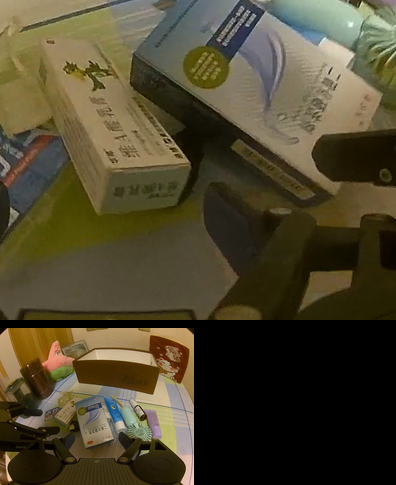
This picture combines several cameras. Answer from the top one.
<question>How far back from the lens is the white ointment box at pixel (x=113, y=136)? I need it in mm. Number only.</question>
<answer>191</answer>
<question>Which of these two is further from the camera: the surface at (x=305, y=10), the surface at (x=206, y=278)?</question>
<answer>surface at (x=305, y=10)</answer>
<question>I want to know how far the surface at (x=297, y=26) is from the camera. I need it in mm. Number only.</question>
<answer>291</answer>
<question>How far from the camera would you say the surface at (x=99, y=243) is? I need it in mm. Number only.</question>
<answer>230</answer>
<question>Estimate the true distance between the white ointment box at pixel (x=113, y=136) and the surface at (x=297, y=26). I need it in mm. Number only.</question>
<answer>165</answer>
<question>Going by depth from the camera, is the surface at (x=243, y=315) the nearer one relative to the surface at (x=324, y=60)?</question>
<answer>Yes.</answer>
